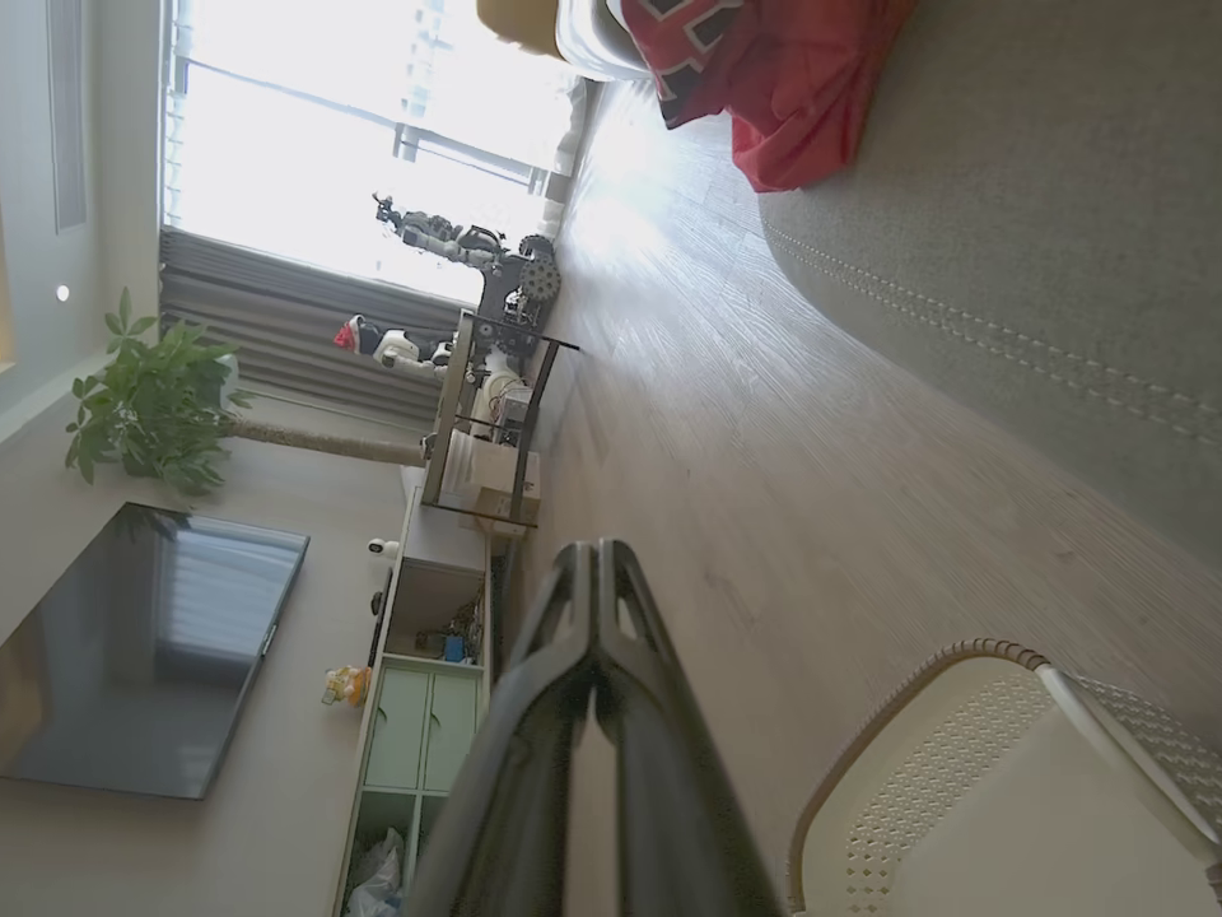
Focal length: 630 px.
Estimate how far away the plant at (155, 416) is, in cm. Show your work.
Actual size ≈ 89.2 cm
Endpoints: (128, 474), (198, 325)
Size in the image = √((198 - 128)² + (474 - 325)²) = 165 px
Depth = focal length · actual size / size in the image = 630 · 89.2 / 165 = 340.6 cm
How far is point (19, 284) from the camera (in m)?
3.052
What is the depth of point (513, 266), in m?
3.276
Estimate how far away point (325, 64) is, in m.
3.317
